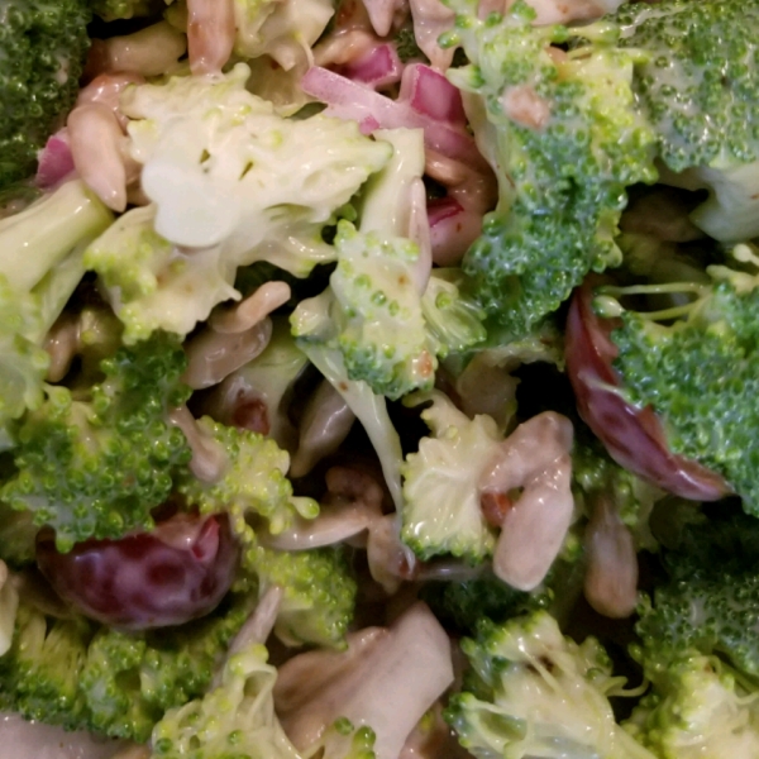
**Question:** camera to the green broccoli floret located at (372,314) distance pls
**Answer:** Somewhere near 12.0 cm.

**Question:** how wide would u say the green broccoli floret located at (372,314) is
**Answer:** The green broccoli floret located at (372,314): about 1.1 cm.

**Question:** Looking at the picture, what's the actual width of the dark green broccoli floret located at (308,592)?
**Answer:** I'd estimate 1.2 cm.

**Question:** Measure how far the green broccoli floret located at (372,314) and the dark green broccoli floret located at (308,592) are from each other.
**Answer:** Estimated: 3.1 cm.

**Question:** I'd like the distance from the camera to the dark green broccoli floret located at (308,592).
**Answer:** About 13.5 cm.

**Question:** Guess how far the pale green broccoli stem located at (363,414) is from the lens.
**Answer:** The pale green broccoli stem located at (363,414) sits about 13.3 cm away.

